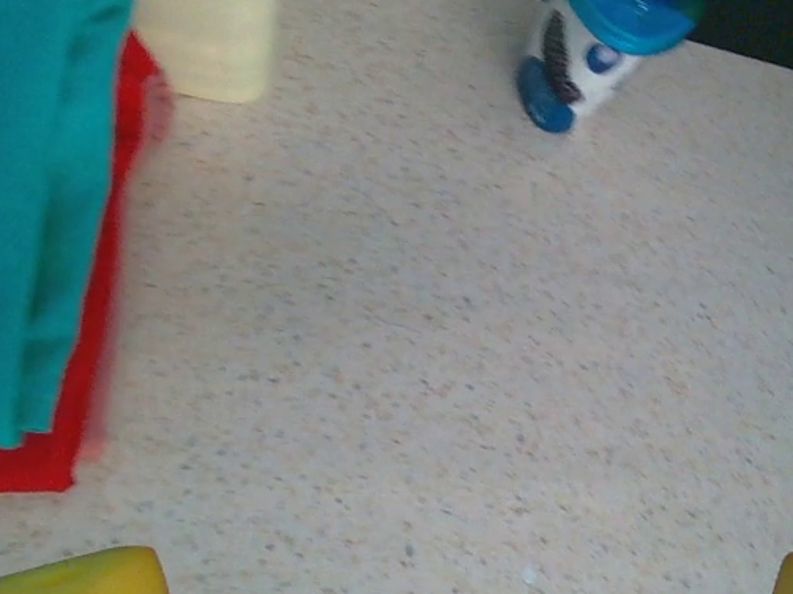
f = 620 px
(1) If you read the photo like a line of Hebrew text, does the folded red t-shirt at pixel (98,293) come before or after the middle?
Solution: after
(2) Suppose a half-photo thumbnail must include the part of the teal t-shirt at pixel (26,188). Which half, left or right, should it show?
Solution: left
